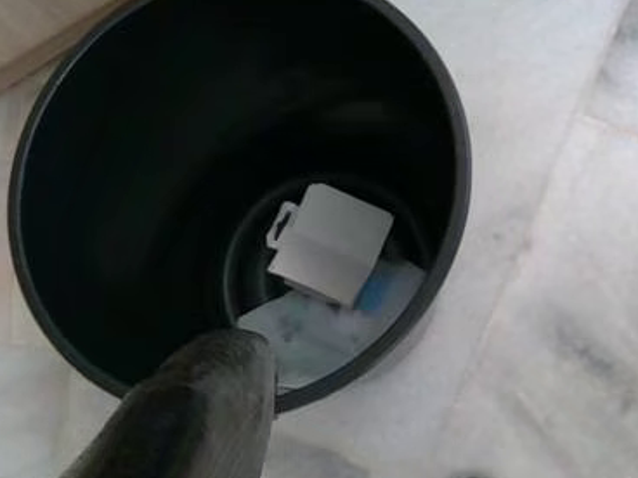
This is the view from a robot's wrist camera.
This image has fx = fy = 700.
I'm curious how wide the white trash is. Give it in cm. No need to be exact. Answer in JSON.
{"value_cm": 10}

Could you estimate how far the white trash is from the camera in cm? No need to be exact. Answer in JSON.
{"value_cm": 67}

